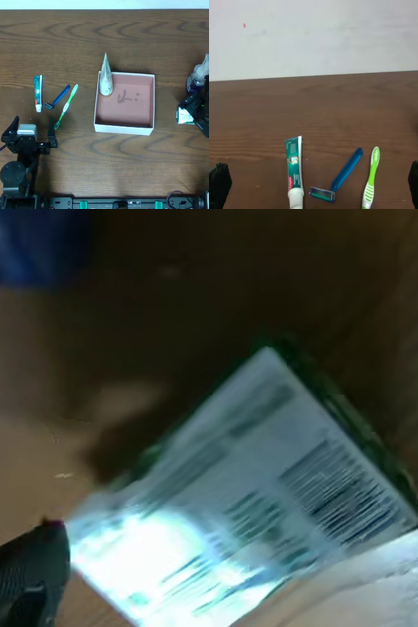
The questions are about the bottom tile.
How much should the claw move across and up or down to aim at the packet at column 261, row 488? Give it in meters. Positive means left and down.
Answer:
-0.004, -0.021
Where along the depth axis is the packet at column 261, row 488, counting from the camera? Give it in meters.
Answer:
0.084
